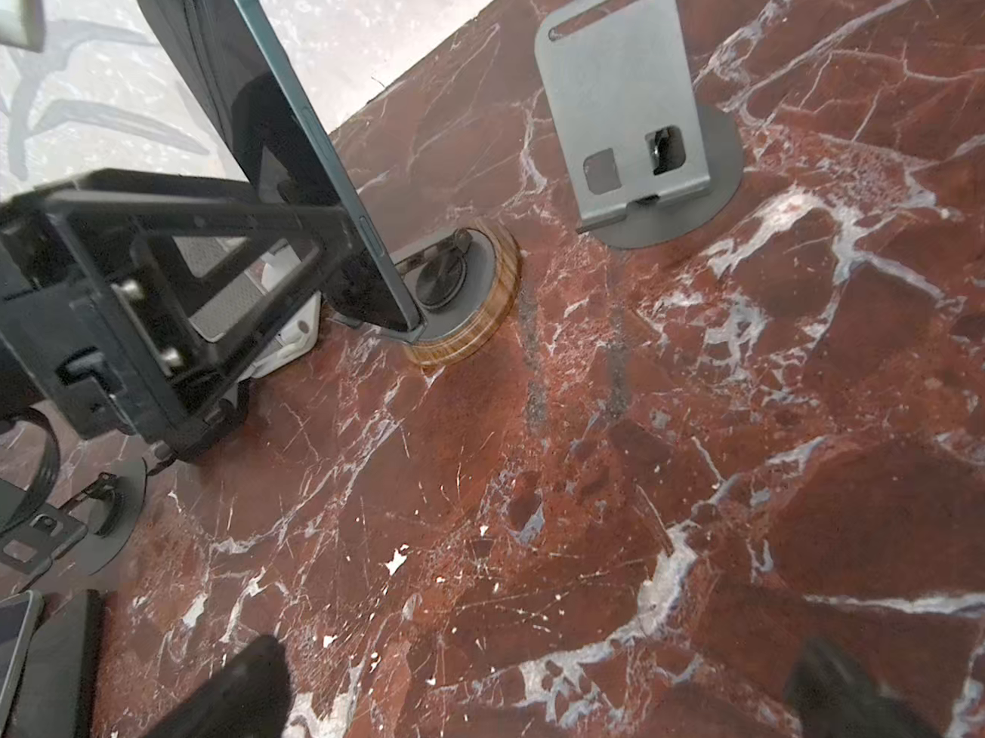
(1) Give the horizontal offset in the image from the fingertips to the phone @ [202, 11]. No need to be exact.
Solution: 11 centimeters left.
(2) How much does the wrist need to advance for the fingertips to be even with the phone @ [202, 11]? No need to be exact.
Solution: 14 centimeters.
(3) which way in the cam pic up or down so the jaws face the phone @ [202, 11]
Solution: Up.
